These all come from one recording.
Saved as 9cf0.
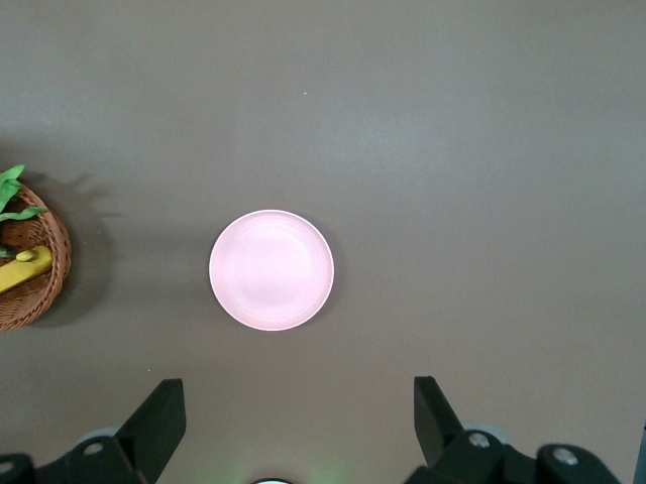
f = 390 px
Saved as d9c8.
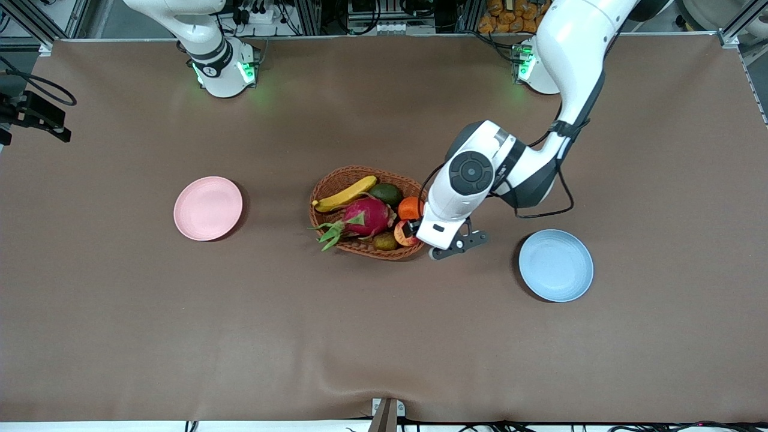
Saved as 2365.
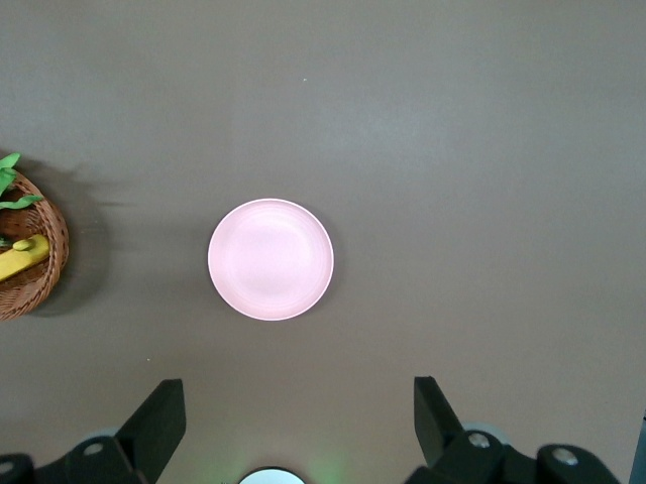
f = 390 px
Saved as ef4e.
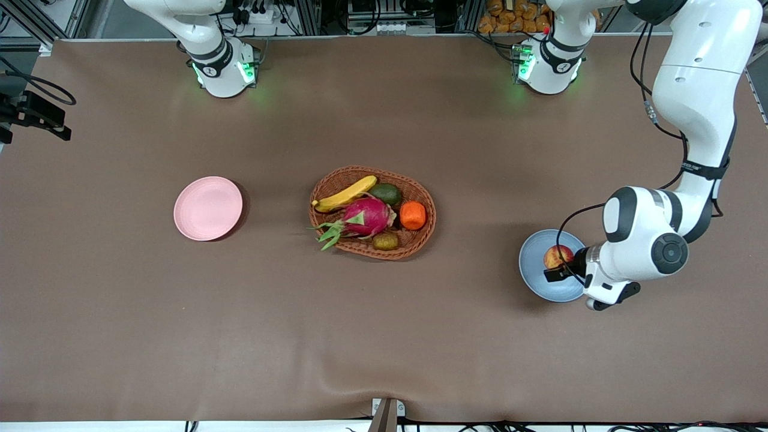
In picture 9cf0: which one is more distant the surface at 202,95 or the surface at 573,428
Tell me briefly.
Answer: Looks like the surface at 573,428.
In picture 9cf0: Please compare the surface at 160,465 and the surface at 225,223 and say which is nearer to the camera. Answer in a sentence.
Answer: The surface at 160,465 is closer.
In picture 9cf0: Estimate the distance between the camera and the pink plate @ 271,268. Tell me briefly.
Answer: 0.639 meters.
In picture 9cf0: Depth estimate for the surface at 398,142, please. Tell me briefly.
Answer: 0.624 meters.
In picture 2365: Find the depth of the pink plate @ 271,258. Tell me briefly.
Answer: Maybe 0.634 meters.
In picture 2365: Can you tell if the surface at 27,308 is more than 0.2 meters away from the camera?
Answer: Yep.
